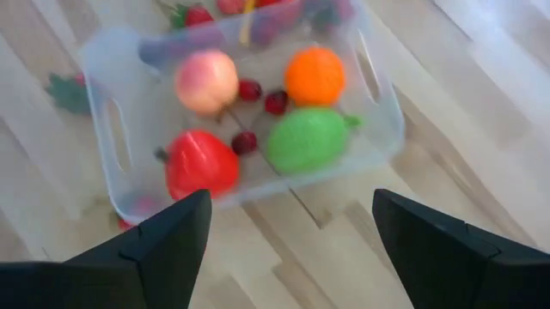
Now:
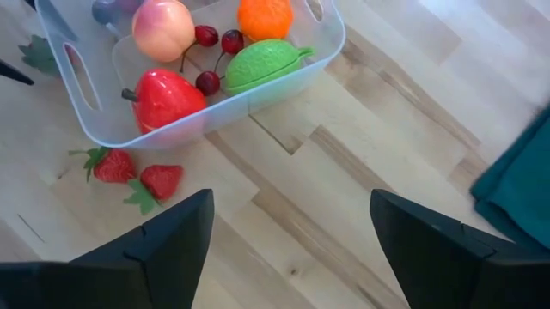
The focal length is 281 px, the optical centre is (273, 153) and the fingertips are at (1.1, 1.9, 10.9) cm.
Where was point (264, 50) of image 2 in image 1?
[309, 121]
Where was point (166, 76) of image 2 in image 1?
[201, 140]
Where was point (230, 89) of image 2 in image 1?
[267, 157]
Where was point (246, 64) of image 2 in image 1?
[287, 135]
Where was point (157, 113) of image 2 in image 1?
[188, 179]
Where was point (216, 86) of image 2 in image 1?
[253, 146]
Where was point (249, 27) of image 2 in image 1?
[296, 90]
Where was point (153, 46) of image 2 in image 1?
[193, 102]
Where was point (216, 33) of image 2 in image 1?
[260, 91]
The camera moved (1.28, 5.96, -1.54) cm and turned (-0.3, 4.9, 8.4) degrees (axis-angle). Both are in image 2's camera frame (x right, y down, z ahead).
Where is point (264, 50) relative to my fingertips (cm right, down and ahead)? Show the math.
Match in image 1: (309, 121)
Lens distortion: small
Without the rotation = (309, 121) rotated by (0.3, -4.9, -8.4) degrees = (280, 117)
Disparity in y = 117 - 50 = 67 px
Pixels from centre = 117 - 153 = -36 px
Depth = (focal length × move down - pixels from centre × move ahead) / disparity = (281 × 5.96 - (-36) × (-1.54)) / 67 = (1674.76 - 55.44) / 67 = 1619.32 / 67 = 24.2 cm
Right of the camera = (x - centre x) × depth / focal length = (264 - 273) × 24.2 / 281 = -0.8 cm
Down from the camera = (y - centre y) × depth / focal length = (50 - 153) × 24.2 / 281 = -8.9 cm
From the fingertips = (right, down, depth) - fingertips = (-0.8, -8.9, 24.2) - (1.1, 1.9, 10.9) = (-1.9, -10.8, 13.3) cm
Is that point where the fingertips would close? no
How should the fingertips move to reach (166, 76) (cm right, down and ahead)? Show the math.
Match in image 1: (201, 140)
Lens distortion: small
Without the rotation = (201, 140) rotated by (0.3, -4.9, -8.4) degrees = (174, 151)
Disparity in y = 151 - 76 = 75 px
Pixels from centre = 151 - 153 = -2 px
Depth = (focal length × move down - pixels from centre × move ahead) / disparity = (281 × 5.96 - (-2) × (-1.54)) / 75 = (1674.76 - 3.08) / 75 = 1671.68 / 75 = 22.3 cm
Right of the camera = (x - centre x) × depth / focal length = (166 - 273) × 22.3 / 281 = -8.5 cm
Down from the camera = (y - centre y) × depth / focal length = (76 - 153) × 22.3 / 281 = -6.1 cm
From the fingertips = (right, down, depth) - fingertips = (-8.5, -6.1, 22.3) - (1.1, 1.9, 10.9) = (-9.6, -8.0, 11.4) cm
Is that point where the fingertips would close? no
